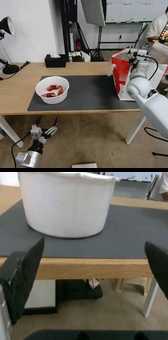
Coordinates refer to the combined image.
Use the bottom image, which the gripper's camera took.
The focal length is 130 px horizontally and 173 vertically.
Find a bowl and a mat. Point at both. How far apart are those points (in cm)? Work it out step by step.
Bowl: at (65, 200), depth ≈ 23.4 cm
Mat: at (127, 231), depth ≈ 35.6 cm
Gap in the image plane ≈ 15.4 cm
Depth gap = 35.6 - 23.4 = 12.2 cm
Distance = √(gap in the image plane² + depth gap²) = √(15.4² + 12.2²) = 19.6 cm
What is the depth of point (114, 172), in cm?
278.7
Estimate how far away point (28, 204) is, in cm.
25.2
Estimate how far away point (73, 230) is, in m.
0.267
